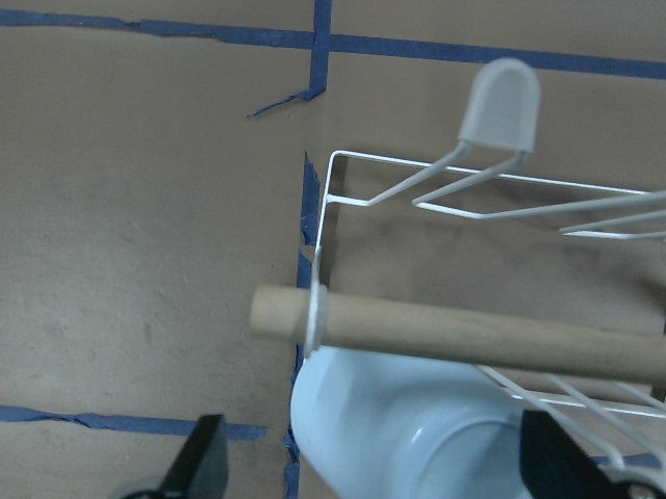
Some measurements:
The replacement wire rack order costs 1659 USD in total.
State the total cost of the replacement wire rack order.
1659 USD
how far to strafe and how far to raise or lower to aim at the tan rod at (468, 333)
Reply in plain English.
The horizontal and vertical correction to target the tan rod at (468, 333) is 2.0 cm right and 4.3 cm up.
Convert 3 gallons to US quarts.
12 quarts
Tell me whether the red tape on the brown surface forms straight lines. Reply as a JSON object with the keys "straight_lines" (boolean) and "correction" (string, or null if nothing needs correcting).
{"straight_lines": true, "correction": "The tape is blue, not red."}
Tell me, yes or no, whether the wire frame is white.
Yes, it is white.
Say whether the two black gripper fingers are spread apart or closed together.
Spread apart
From the camera, how far is the tan rod at (468, 333)? Reply in plain English.
From the viewpoint of this photo, the tan rod at (468, 333) is 11.6 cm away.
